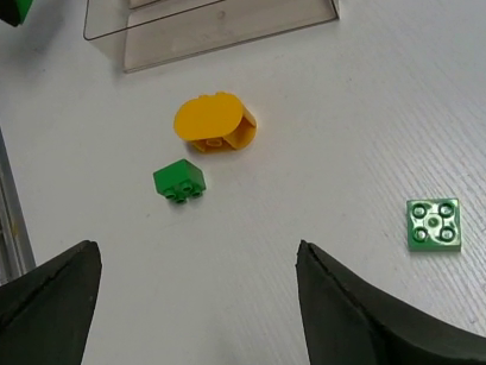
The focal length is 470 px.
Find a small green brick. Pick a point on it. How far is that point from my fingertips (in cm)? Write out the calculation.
Where the fingertips would meet: at (198, 254), depth ≈ 14.9 cm
Small green brick: at (180, 181), depth ≈ 37.9 cm
Ahead = object depth − fingertip depth = 37.9 − 14.9 = 23.0 cm
Right of the fingertips ≈ -2.4 cm
Down from the fingertips ≈ -3.3 cm
Distance = √(ahead² + right² + down²) = √(23.0² + (-2.4)² + (-3.3)²) = 23.4 cm
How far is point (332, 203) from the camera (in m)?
0.351
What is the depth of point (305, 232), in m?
0.354
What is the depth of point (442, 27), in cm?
35.1
